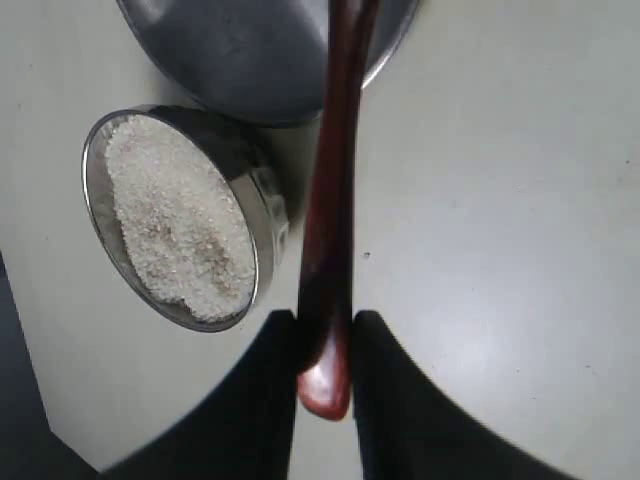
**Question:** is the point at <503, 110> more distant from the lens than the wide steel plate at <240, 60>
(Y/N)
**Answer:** N

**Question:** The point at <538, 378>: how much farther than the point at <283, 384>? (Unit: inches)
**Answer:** 6.9 inches

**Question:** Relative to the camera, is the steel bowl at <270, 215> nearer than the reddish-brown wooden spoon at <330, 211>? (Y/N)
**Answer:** N

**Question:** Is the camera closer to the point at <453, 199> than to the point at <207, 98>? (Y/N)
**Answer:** Y

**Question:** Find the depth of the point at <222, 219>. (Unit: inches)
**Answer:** 10.4 inches

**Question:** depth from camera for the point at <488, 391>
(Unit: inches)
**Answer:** 11.2 inches

